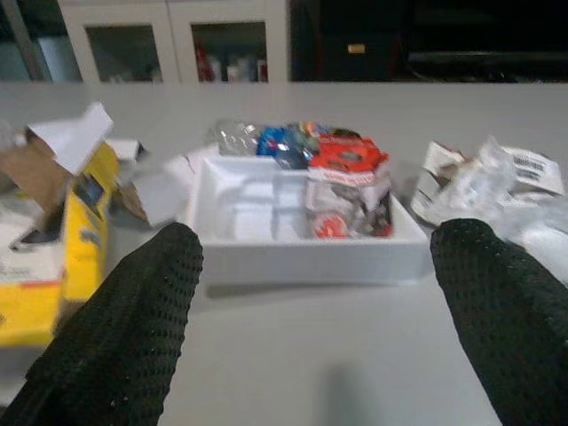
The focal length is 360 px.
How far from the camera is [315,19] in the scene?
3.427 feet

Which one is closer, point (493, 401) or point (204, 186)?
point (493, 401)

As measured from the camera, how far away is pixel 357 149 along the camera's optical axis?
0.30 metres

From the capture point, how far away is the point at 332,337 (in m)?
0.20

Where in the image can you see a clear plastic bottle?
(244, 137)

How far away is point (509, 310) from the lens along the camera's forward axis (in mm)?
68

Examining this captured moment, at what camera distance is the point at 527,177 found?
263 millimetres

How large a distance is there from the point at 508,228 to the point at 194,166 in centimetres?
25.4

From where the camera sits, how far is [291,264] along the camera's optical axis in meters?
0.21

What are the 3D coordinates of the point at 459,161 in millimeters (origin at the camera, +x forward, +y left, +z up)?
(313, -151, 45)

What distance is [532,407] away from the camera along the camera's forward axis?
62 millimetres

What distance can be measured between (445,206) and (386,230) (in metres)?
0.06

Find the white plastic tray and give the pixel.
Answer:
[267,240]

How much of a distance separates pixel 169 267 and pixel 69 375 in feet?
0.09

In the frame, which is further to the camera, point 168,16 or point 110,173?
point 168,16

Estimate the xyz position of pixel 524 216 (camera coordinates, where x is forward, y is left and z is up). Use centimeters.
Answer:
(24.1, -16.0, -0.3)

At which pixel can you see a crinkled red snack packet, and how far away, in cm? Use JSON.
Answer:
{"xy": [348, 182], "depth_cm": 28.1}

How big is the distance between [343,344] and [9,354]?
0.18 metres

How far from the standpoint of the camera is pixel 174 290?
8.1 centimetres

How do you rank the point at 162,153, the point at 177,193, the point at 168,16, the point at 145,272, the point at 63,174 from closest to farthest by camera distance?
the point at 145,272
the point at 63,174
the point at 177,193
the point at 162,153
the point at 168,16
